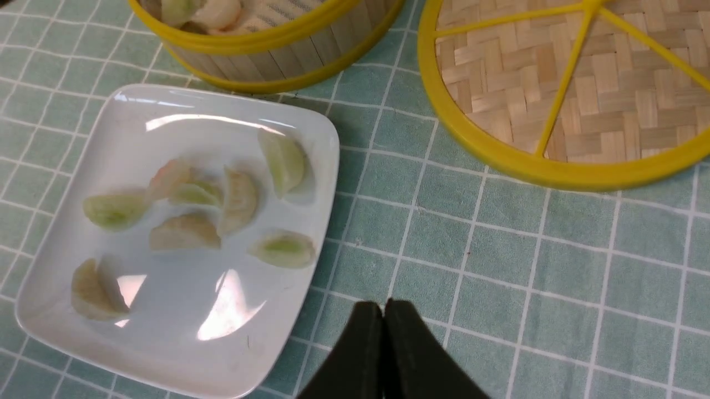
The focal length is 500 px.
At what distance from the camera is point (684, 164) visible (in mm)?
344

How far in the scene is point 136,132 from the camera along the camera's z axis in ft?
1.521

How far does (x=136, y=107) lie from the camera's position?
0.463m

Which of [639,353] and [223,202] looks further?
[223,202]

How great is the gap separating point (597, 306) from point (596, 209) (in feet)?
0.224

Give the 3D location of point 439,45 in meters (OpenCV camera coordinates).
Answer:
(0.060, -0.132, 0.410)

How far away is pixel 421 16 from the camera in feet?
1.390

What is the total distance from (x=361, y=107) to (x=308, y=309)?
173mm

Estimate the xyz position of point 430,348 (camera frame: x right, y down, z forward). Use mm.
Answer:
(12, 25, 91)

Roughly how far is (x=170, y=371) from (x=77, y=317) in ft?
0.332

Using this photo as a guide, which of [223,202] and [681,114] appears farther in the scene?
[223,202]

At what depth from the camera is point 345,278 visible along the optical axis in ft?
1.243

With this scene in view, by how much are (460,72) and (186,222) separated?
0.250 meters

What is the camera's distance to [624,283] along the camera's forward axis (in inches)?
13.29

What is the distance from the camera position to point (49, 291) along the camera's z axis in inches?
16.46

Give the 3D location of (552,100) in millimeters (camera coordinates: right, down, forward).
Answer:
(135, -79, 366)

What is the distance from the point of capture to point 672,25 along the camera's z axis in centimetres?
36.2

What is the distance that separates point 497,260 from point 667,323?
0.111 meters

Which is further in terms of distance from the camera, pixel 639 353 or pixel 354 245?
pixel 354 245

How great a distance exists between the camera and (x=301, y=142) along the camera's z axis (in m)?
0.412

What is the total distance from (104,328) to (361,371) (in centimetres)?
39.3
